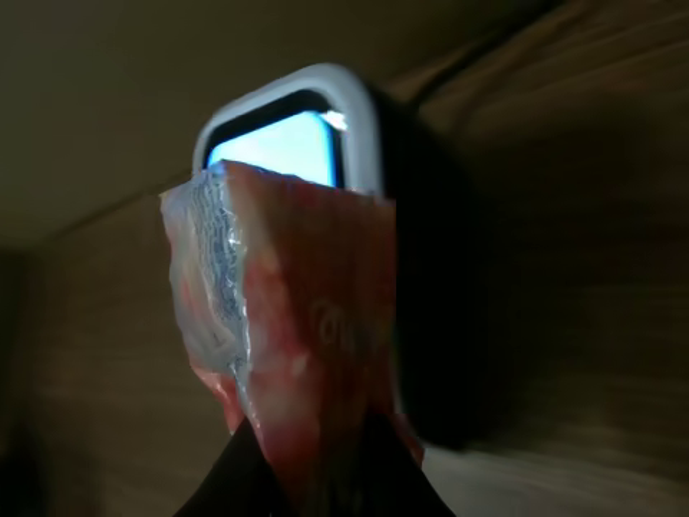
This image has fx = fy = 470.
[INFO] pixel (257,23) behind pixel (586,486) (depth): 3.0 inches
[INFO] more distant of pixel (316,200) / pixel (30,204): Pixel (30,204)
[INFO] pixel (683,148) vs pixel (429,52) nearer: Pixel (683,148)
